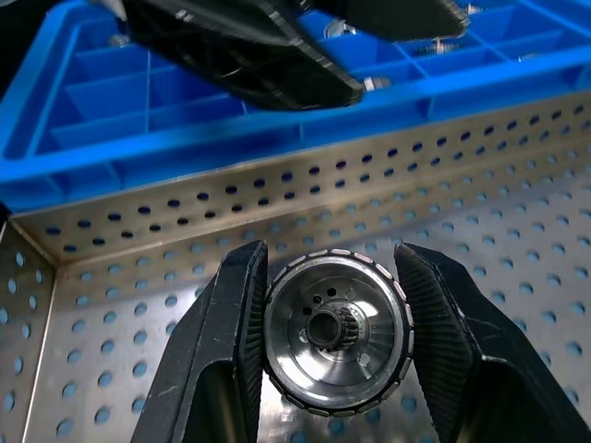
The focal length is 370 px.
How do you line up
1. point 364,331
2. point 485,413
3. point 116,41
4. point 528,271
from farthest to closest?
point 116,41 > point 528,271 > point 364,331 > point 485,413

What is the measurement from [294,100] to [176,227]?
0.12 meters

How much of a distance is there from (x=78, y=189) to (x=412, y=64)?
0.21 metres

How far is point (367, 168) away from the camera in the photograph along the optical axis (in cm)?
20.2

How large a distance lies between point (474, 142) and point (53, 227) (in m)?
0.23

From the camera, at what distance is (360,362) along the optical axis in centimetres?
8.3

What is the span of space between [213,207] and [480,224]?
146 millimetres

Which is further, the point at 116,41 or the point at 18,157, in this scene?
the point at 116,41

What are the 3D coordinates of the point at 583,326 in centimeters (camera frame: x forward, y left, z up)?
(16.1, -13.1, -4.7)

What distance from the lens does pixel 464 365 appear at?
0.197 ft

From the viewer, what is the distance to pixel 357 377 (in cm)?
8.2

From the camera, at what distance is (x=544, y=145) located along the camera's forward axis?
0.743 feet

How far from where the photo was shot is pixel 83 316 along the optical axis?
0.18 meters

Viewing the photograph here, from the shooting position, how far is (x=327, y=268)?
0.294 feet

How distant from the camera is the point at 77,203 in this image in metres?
0.17

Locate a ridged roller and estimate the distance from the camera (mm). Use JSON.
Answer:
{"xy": [334, 334], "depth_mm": 83}

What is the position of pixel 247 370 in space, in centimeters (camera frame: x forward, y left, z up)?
(6.3, 0.8, -2.6)

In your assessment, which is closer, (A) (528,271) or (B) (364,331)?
(B) (364,331)
